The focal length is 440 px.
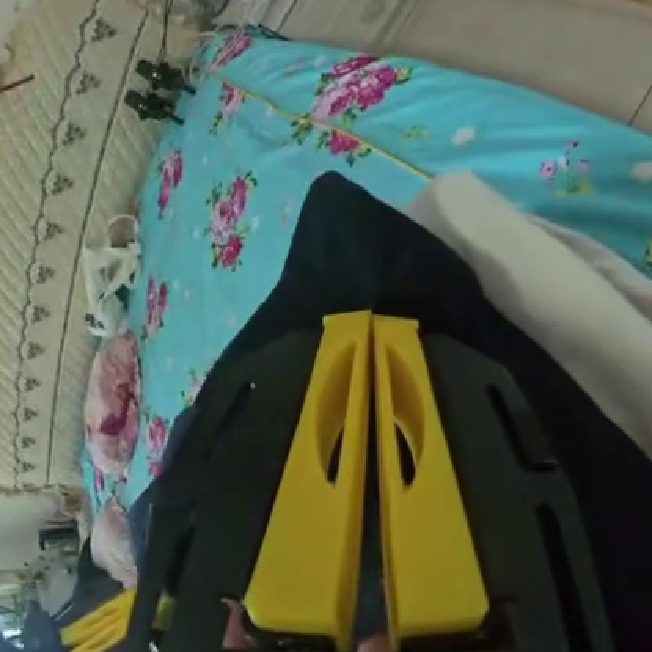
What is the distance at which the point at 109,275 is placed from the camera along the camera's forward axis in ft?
5.087

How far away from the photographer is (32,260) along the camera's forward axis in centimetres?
153.4

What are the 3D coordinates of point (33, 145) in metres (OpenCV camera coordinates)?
(-1.058, -0.668, 1.350)

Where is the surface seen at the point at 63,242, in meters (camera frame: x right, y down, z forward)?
(-1.023, -0.343, 1.561)

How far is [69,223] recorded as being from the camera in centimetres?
154.0

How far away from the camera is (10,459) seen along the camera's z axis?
186.8cm

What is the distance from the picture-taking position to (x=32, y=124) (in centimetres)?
131.4

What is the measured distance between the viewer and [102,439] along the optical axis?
1.326 meters

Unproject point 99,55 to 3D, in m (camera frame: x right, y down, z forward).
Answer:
(-0.806, -0.955, 1.301)

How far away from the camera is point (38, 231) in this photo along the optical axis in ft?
4.918

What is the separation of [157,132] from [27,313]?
34.93 inches

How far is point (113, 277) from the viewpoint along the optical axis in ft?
5.027

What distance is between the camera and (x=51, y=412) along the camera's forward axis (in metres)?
1.857
